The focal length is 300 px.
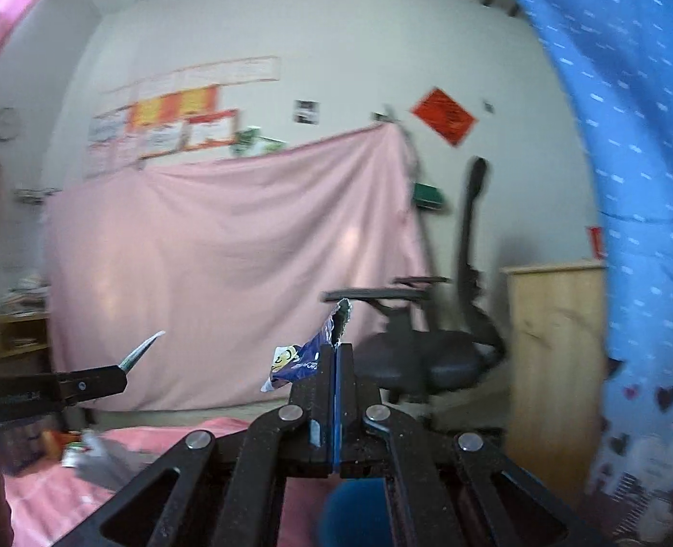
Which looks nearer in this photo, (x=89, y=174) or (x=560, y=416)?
(x=560, y=416)

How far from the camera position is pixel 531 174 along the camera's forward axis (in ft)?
5.04

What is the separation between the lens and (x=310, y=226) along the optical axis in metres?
1.27

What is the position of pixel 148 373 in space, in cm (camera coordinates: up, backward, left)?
(-45.0, -109.2, 85.8)

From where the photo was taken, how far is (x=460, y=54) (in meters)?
1.55

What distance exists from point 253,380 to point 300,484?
96.0 cm

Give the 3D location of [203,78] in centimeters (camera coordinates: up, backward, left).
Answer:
(110.0, -127.3, 74.2)

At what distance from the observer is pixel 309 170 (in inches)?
50.81

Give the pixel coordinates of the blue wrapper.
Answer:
[303, 363]

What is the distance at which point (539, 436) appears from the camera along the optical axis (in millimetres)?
520

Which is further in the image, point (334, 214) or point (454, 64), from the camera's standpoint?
point (454, 64)

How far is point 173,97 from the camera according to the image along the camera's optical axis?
48.81 inches

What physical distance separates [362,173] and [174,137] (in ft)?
3.20

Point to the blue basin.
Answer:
(358,541)

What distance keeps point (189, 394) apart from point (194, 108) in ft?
4.69

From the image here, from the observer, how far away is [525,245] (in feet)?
4.85

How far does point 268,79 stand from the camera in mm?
1326

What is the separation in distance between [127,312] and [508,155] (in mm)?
2267

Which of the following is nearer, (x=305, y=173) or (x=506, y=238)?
(x=305, y=173)
